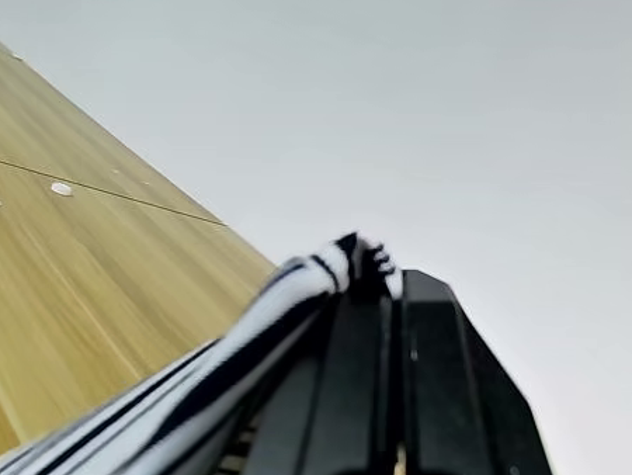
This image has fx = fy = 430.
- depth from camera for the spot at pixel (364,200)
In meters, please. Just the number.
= 0.73
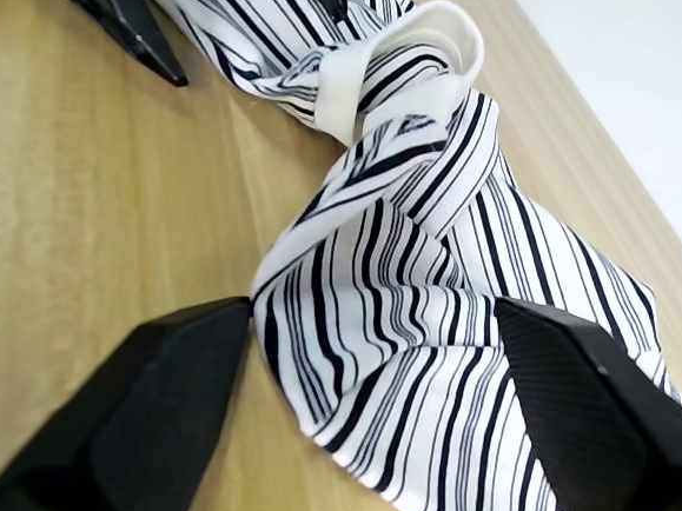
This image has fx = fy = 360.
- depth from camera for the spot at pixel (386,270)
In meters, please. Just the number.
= 0.14
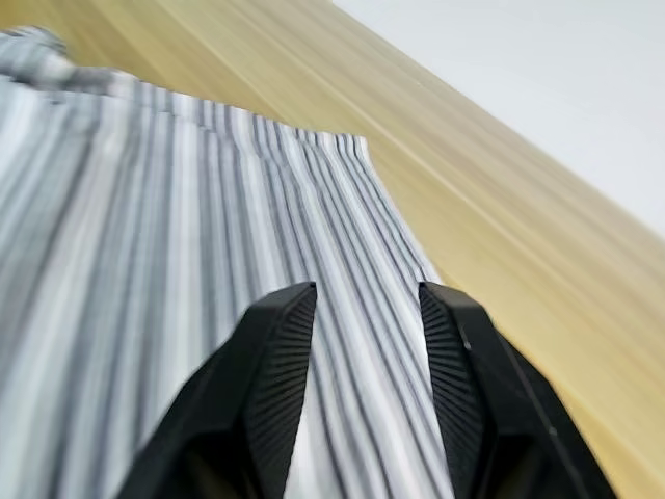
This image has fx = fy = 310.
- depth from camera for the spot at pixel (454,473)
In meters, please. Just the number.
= 0.07
